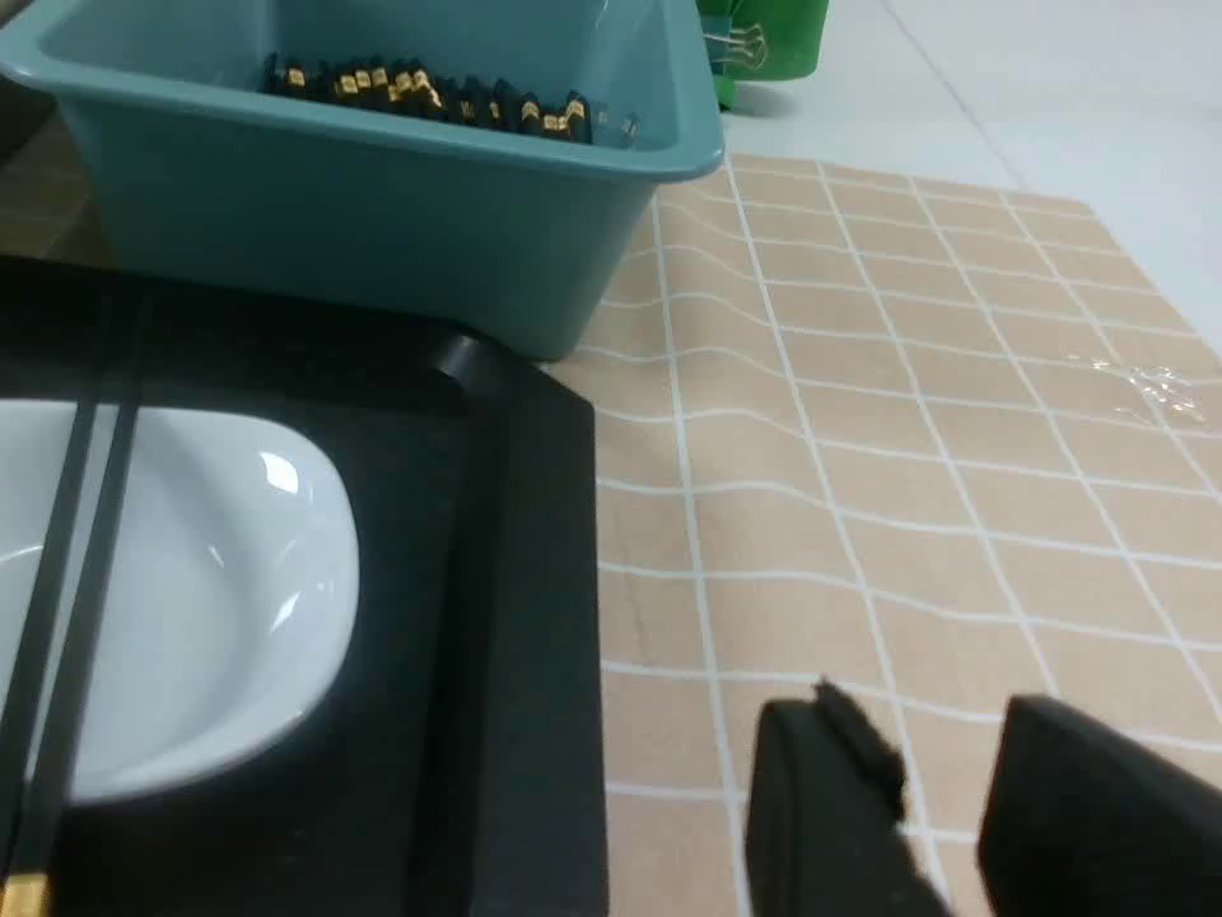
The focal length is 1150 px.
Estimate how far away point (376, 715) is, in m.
0.284
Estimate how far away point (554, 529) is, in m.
0.305
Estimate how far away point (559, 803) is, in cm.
23.7
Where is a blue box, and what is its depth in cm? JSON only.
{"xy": [368, 217], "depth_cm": 37.4}
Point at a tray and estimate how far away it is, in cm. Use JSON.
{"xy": [518, 573], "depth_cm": 29.0}
